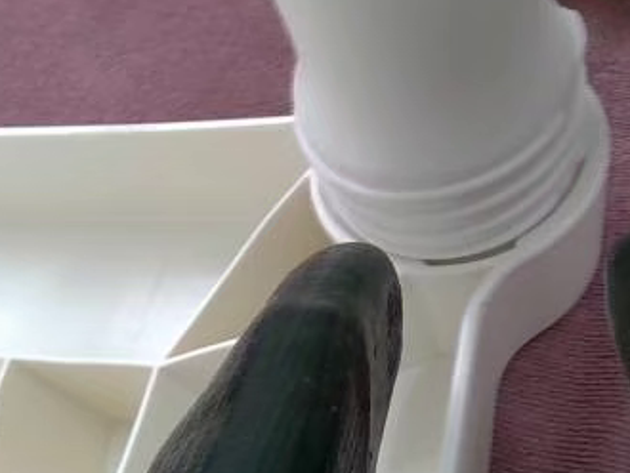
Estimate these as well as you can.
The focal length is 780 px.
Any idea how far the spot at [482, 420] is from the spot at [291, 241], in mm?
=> approx 50 millimetres
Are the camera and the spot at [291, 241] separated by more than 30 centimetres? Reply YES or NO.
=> NO
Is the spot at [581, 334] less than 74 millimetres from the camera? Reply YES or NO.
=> NO
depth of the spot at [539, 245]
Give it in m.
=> Looks like 0.119 metres.
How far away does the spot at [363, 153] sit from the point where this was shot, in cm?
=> Estimated at 11.0 centimetres.
